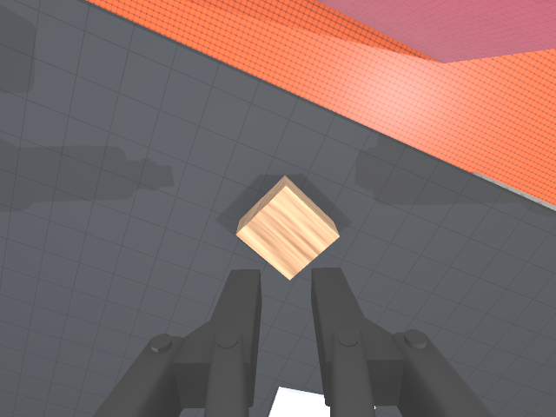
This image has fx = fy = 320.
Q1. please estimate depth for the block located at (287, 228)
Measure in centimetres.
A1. 21.4 cm.

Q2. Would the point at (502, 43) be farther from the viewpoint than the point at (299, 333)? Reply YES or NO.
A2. YES.

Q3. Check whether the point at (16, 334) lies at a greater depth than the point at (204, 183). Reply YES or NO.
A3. YES.

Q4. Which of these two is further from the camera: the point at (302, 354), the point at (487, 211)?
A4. The point at (302, 354).

